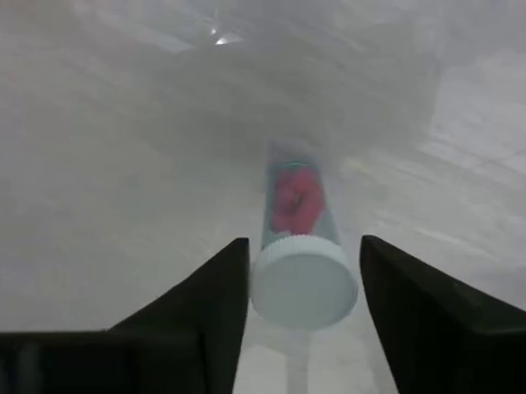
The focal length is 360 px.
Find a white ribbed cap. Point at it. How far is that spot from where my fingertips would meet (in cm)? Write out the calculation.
Where the fingertips would meet: pixel (314, 255), depth ≈ 10.9 cm
White ribbed cap: pixel (304, 284), depth ≈ 9.3 cm
Forward = object depth - fingertip depth = 9.3 - 10.9 = -1.6 cm
Right of the fingertips ≈ -0.4 cm
Down from the fingertips ≈ 0.5 cm
Total distance = √(forward² + right² + down²) = √((-1.6)² + (-0.4)² + 0.5²) = 1.7 cm
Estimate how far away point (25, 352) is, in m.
0.035
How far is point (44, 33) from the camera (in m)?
0.122
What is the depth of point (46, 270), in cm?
17.0
